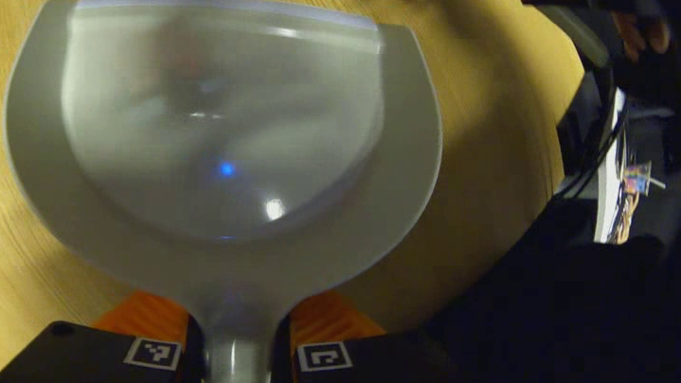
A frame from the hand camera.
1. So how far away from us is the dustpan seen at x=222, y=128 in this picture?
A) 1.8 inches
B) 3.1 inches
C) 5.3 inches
C)
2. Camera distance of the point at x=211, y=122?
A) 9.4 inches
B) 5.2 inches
B)
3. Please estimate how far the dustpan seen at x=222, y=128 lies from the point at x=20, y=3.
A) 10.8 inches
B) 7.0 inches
B)
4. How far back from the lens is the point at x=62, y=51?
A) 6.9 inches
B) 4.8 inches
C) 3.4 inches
C)
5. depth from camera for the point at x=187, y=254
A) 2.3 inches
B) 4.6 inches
B)
